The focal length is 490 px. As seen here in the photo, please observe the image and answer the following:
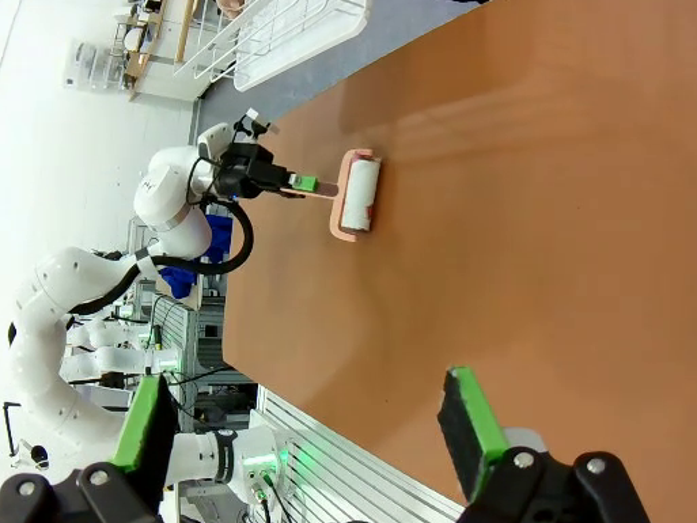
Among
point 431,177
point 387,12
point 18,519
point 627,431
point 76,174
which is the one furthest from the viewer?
point 76,174

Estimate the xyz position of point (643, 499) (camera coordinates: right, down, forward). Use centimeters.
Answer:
(25.2, 19.8, 32.8)

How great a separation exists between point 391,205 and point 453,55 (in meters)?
0.23

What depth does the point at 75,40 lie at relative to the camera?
390.2 cm

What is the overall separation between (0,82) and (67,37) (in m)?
0.79

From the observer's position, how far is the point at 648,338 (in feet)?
1.17

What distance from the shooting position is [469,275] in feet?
1.81

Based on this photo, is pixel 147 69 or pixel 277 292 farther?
pixel 147 69

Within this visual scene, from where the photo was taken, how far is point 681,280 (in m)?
0.34

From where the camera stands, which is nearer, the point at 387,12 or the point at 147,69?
the point at 387,12

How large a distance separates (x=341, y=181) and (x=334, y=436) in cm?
49.8

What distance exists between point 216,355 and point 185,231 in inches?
66.11

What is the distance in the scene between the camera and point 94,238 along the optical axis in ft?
13.46

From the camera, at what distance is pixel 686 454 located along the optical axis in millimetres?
304

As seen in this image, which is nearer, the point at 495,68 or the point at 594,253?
the point at 594,253

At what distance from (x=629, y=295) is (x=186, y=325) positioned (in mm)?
2242

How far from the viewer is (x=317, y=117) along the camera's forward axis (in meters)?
0.94

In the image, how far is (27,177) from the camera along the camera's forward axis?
3739mm

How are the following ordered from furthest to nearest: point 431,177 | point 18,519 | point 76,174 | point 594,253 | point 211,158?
point 76,174
point 211,158
point 431,177
point 594,253
point 18,519

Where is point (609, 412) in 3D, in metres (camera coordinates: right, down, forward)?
(0.231, 0.131, 0.377)

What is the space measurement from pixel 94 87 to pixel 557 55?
15.311 ft

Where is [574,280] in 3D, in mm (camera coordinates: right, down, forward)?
(213, 18, 430)

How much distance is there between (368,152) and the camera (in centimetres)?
72.2
